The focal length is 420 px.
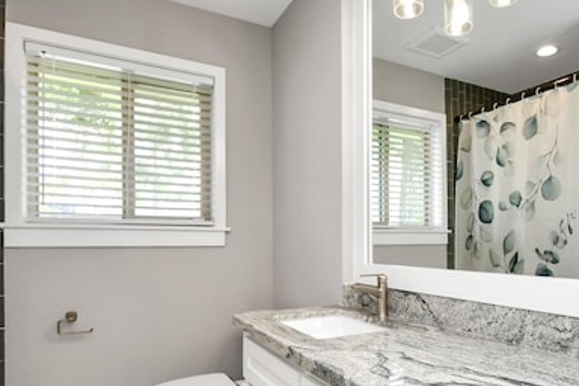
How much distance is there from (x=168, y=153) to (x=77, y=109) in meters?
0.46

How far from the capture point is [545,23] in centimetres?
113

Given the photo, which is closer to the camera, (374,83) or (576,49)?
(576,49)

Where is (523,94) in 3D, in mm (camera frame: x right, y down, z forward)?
(701, -296, 1184)

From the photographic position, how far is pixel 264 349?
4.66 ft

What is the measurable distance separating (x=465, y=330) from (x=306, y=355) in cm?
54

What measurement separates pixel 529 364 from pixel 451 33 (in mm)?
1095

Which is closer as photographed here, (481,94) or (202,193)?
(481,94)

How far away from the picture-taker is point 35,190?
2349mm

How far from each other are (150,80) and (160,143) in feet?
1.17

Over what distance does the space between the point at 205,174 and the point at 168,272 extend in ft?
2.00

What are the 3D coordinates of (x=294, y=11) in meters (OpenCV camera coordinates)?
(0.06, -1.02, 2.55)

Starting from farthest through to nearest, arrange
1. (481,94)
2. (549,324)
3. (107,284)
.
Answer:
1. (107,284)
2. (481,94)
3. (549,324)

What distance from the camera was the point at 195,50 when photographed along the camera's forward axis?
8.83 ft

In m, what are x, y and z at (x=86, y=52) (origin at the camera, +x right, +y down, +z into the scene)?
(-1.01, -0.71, 2.49)

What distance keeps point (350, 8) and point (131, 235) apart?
1.62 metres

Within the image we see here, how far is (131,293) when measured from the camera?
2.40 metres

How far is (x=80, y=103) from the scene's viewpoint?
247 cm

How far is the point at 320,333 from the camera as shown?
1604mm

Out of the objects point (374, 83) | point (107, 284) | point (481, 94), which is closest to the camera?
point (481, 94)

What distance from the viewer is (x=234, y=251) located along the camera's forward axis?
2619 mm

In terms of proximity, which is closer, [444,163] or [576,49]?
[576,49]

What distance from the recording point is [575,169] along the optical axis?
1017 mm
